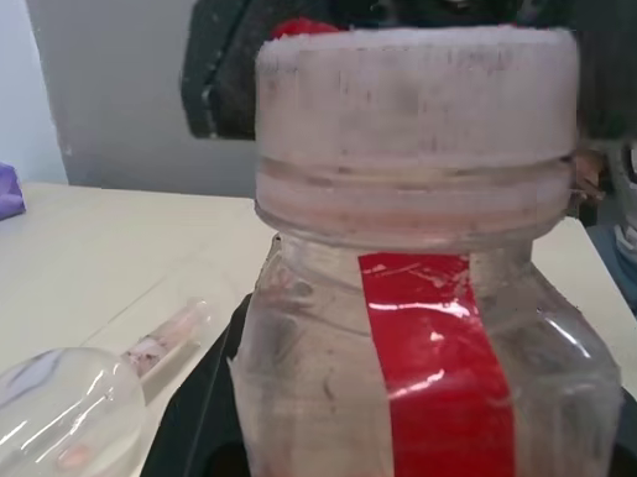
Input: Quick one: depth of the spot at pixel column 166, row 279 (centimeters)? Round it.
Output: About 44 centimeters.
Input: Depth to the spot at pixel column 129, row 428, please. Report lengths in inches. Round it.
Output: About 10 inches.
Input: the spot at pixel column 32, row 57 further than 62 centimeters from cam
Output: Yes.
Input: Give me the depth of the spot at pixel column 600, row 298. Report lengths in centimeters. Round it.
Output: About 41 centimeters.
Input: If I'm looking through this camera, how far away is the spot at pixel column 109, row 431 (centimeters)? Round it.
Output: About 25 centimeters.
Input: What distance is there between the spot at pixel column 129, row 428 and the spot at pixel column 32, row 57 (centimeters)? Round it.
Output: About 73 centimeters.
